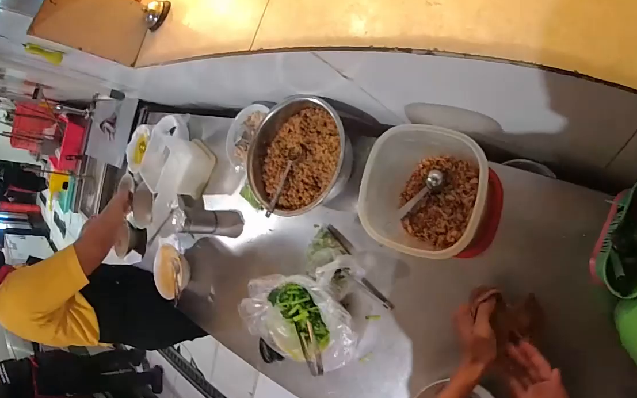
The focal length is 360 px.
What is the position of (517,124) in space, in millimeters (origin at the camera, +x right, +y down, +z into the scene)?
(300, -118, 470)

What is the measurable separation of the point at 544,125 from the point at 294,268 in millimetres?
571

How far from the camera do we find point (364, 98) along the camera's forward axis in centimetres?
61.0

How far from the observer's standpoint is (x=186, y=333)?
2382 millimetres

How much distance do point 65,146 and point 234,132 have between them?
182.8 centimetres

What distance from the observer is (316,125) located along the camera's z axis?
692 millimetres

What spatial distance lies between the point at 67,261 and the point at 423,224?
0.865 metres

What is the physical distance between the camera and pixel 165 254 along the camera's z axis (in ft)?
3.302

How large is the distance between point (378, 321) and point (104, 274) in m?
2.485

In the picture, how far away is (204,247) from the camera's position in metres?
0.978

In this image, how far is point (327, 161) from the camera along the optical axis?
671 millimetres

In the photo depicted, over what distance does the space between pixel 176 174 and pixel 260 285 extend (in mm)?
440

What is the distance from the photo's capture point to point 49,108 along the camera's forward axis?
70.46 inches

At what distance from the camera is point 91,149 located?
164.9 cm

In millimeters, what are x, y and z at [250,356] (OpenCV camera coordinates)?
(-176, 400, 833)

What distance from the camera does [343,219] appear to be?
0.731 metres

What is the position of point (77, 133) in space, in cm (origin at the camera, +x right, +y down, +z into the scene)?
(-160.1, -46.5, 194.2)

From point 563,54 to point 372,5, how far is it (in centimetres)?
22.7
